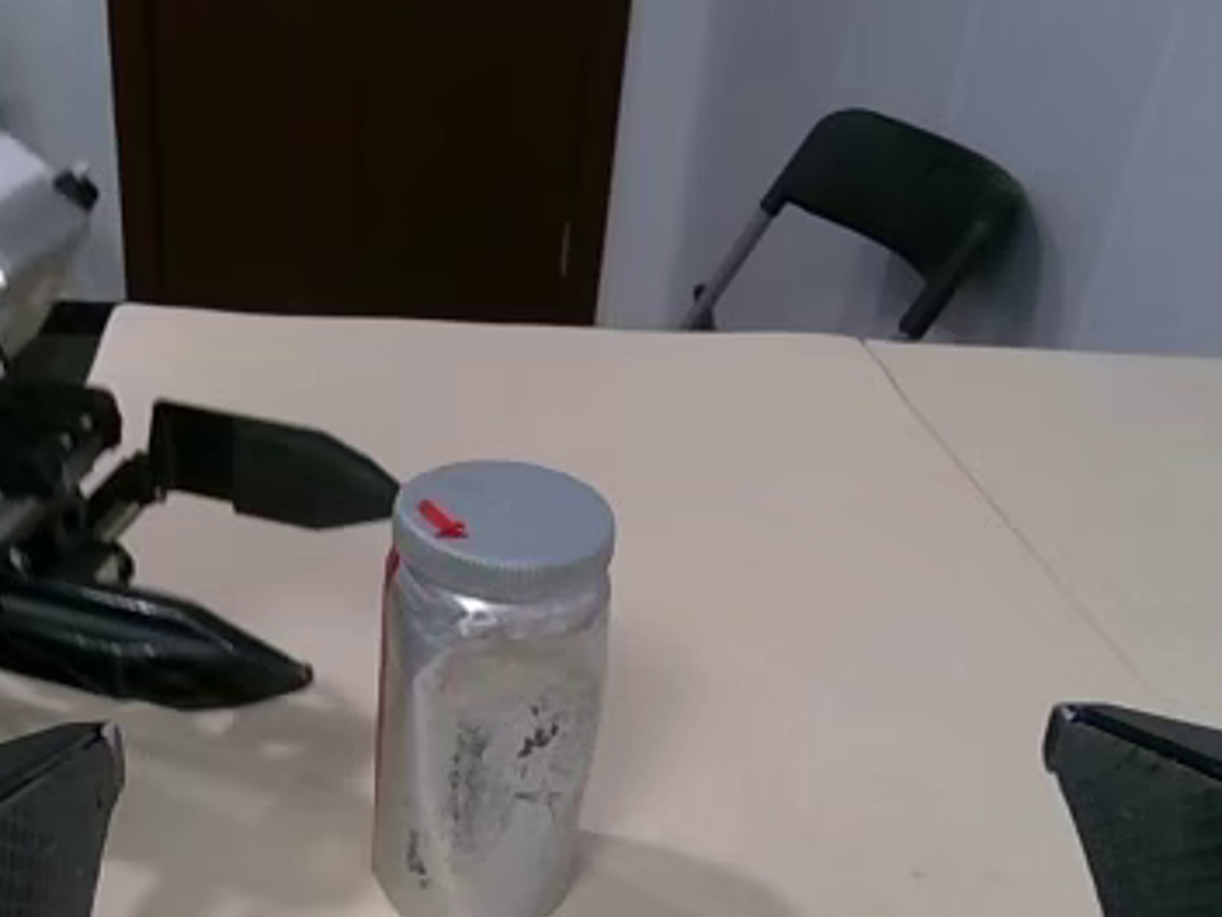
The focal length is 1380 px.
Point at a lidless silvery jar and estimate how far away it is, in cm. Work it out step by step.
Position in the image: (498, 567)
Edge pixels: (385, 692), (600, 707)
Apparent span = √((600 - 385)² + (707 - 692)²) = 216 px
Physical span ≈ 5.1 cm
Depth = focal length · physical span / apparent span = 1380 · 5.1 / 216 = 32.6 cm
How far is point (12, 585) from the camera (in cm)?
31.5
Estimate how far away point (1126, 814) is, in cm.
9.4
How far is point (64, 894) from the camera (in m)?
0.09
